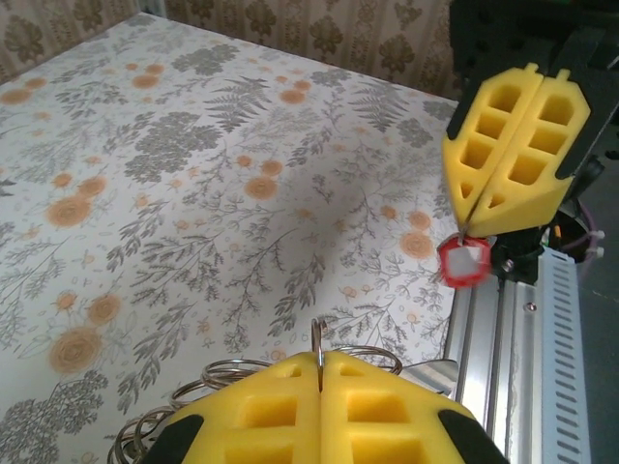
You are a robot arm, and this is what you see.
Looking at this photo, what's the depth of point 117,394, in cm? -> Maybe 31.0 cm.
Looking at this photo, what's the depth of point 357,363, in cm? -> Maybe 8.3 cm.
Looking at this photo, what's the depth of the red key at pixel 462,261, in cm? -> Maybe 16.0 cm.
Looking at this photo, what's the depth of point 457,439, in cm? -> Maybe 5.6 cm.
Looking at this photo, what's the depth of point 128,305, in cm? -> Maybe 36.1 cm.
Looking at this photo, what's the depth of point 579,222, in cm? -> Maybe 48.5 cm.
